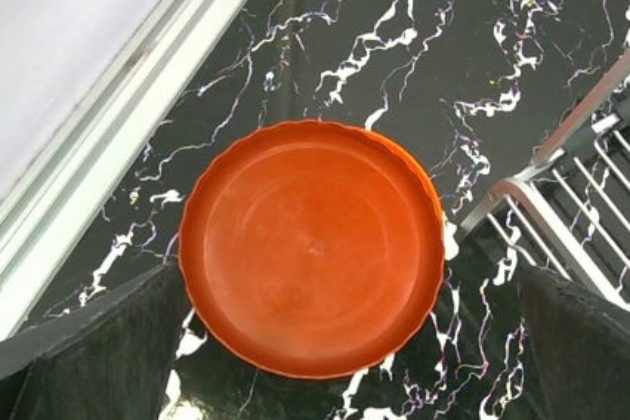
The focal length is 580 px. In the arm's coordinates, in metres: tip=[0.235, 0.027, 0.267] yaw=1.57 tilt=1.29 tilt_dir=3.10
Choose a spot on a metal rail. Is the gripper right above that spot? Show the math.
Metal rail: pixel (83, 160)
Where the gripper would land: (303, 397)
Offset right in the picture ≈ -0.176 m
Offset up in the picture ≈ 0.170 m
Picture right, in the arm's axes = (cos(yaw), sin(yaw)) = (cos(1.57), sin(1.57)) = (0.001, 1.000)
Picture up, in the arm's axes = (-sin(yaw), cos(yaw)) = (-1.000, 0.001)
Move = offset right × picture right + offset up × picture up = -0.176 × (0.001, 1.000) + 0.170 × (-1.000, 0.001) = (-0.170, -0.176) m
Target = tip + move = (0.235, 0.027) + (-0.170, -0.176) = (0.065, -0.149) m
Distance to move = √((-0.170)² + (-0.176)²) = 0.245 m
Lined up (within 0.02 m)? 0.245 ≥ 0.02, so no
